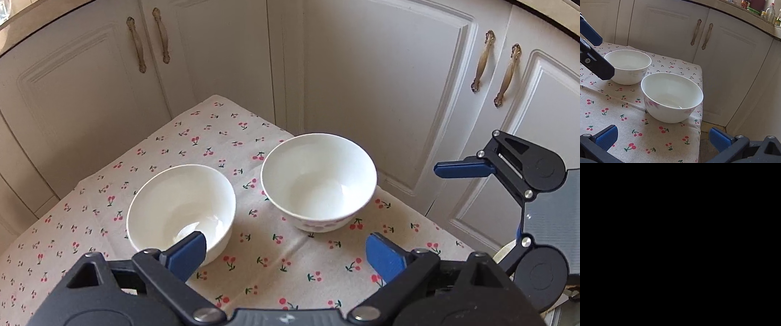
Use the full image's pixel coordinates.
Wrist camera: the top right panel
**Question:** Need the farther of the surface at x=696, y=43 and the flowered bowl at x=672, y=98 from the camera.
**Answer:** The surface at x=696, y=43

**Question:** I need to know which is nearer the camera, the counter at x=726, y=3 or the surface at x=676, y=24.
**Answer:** The counter at x=726, y=3

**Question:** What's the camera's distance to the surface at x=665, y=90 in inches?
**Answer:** 11.7 inches

